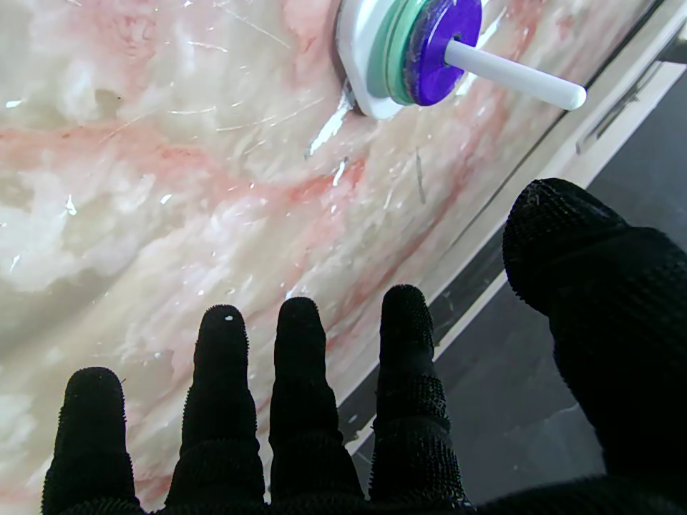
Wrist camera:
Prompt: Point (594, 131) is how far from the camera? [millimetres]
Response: 614 millimetres

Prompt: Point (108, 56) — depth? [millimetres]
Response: 115 millimetres

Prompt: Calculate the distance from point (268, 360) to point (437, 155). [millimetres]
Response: 238 millimetres

